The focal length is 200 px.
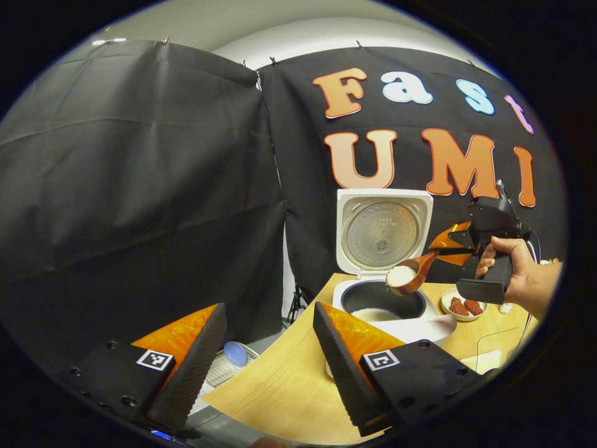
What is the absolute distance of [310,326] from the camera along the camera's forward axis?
52.2 cm

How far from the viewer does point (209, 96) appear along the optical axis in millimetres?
608

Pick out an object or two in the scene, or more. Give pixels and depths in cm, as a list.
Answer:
- cooker lid (382,231): 47.0 cm

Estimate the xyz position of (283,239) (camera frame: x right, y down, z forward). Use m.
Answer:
(-0.087, 0.100, 1.143)

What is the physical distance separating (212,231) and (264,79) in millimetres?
1128

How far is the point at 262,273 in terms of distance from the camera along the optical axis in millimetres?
984

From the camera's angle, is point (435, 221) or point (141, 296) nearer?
point (141, 296)

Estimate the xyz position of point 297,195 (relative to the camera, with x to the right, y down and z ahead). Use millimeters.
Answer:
(-3, -177, 1066)

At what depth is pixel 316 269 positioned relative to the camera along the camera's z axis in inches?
45.54

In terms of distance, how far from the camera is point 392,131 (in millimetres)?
716

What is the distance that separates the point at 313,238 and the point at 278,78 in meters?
1.132

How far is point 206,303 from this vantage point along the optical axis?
2.118 feet

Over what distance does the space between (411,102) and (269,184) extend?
862 mm

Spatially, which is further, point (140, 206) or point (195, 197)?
point (195, 197)

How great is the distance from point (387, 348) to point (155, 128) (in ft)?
2.284

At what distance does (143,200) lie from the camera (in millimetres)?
402

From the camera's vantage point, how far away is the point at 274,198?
1.035 metres

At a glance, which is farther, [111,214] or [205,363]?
[111,214]
